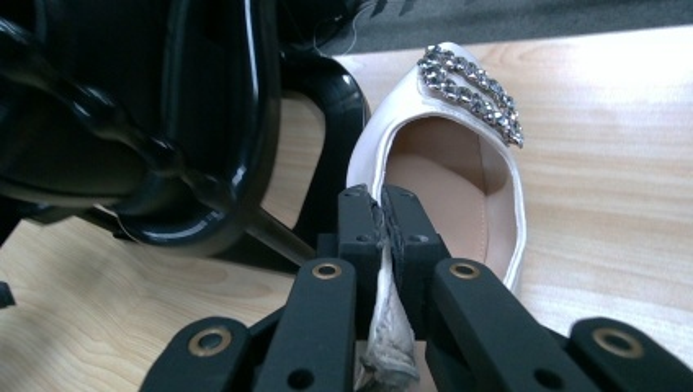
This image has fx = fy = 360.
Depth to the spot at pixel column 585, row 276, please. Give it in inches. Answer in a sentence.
The depth of the spot at pixel column 585, row 276 is 7.5 in.
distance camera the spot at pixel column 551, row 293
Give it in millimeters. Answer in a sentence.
The camera is separated from the spot at pixel column 551, row 293 by 192 mm.
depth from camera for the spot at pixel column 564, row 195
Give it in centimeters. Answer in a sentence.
The camera sees the spot at pixel column 564, row 195 at a depth of 21.5 cm.
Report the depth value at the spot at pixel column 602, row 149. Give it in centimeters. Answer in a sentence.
The depth of the spot at pixel column 602, row 149 is 21.8 cm.
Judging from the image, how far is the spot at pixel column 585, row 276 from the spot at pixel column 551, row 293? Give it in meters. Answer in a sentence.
Measured in 3D, the distance from the spot at pixel column 585, row 276 to the spot at pixel column 551, row 293 is 0.020 m.
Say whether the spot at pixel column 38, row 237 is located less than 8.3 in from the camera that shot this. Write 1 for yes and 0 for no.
0
